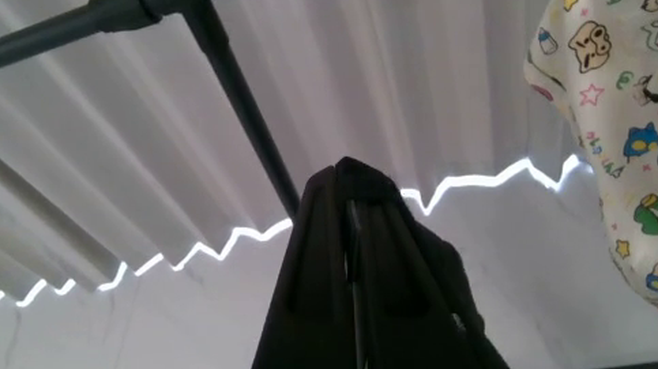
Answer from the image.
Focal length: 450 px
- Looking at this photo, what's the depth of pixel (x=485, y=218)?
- roughly 4.6 ft
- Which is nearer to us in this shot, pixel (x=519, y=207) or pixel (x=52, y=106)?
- pixel (x=52, y=106)
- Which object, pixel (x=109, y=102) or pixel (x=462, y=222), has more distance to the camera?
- pixel (x=462, y=222)
